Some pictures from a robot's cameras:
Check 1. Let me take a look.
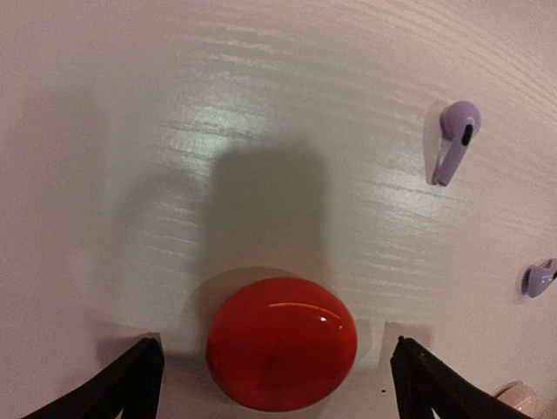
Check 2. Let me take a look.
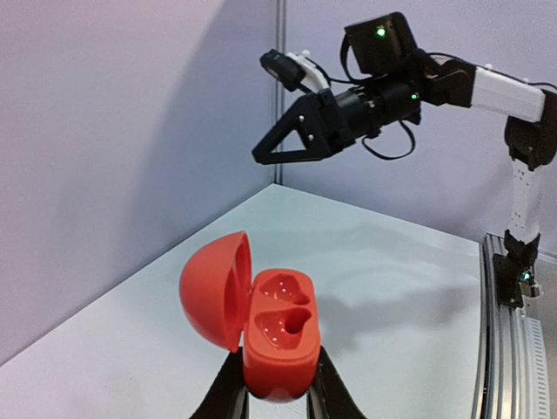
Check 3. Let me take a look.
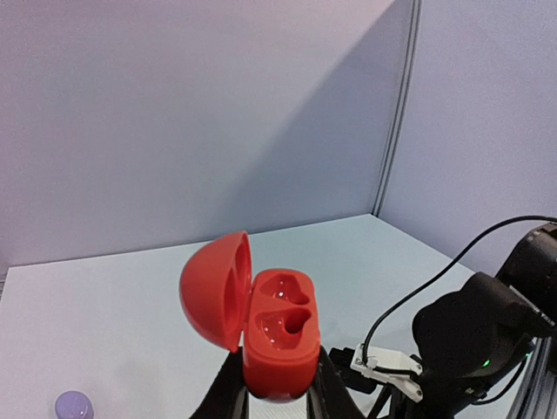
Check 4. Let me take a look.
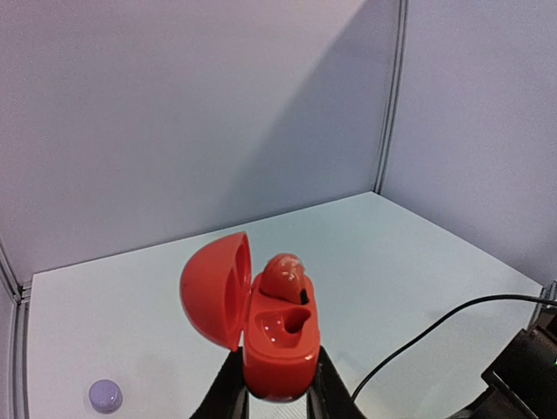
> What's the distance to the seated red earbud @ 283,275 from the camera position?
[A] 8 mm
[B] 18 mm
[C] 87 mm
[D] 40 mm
C
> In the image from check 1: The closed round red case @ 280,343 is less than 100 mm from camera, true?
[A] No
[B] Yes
B
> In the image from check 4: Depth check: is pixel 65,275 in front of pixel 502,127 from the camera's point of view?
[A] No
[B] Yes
B
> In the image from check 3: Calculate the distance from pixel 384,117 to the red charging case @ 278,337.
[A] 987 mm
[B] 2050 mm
A
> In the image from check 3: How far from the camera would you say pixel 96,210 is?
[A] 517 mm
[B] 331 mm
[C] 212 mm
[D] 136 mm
A
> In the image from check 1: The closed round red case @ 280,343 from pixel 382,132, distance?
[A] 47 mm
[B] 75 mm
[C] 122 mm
B
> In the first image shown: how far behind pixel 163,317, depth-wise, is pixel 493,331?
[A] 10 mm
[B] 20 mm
B
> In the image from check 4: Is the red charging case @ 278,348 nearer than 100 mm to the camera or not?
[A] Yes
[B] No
A
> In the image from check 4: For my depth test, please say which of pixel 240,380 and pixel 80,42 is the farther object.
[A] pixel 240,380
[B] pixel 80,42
B
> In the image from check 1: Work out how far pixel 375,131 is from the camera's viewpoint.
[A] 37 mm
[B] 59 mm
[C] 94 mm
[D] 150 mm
C
